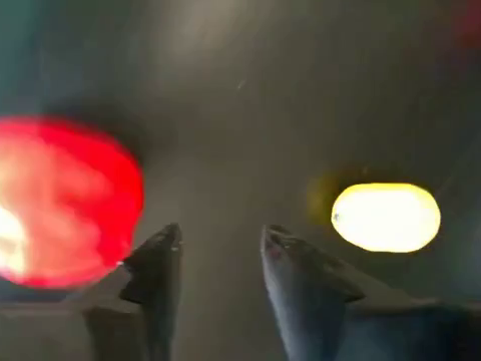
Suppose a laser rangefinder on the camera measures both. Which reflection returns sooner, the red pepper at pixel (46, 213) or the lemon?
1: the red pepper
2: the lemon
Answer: 1
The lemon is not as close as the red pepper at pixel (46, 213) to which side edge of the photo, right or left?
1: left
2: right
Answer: 1
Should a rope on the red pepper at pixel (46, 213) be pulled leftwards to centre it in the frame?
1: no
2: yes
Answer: 1
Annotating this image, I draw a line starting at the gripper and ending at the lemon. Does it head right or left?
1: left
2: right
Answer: 2
